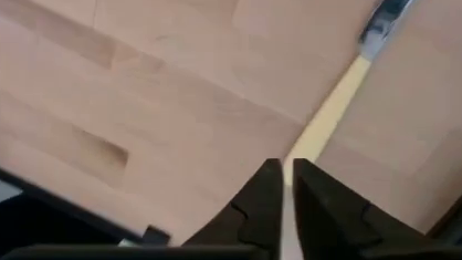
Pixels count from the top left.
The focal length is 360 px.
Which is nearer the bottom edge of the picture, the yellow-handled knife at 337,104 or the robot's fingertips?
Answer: The robot's fingertips
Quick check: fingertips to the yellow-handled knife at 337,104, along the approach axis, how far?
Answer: Approximately 5.7 in
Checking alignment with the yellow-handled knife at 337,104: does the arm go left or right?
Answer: Right
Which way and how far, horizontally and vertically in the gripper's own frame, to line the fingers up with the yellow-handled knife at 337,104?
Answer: 2.0 in to the right, then 1.1 in down
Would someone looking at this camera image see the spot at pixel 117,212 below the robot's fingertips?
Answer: Yes
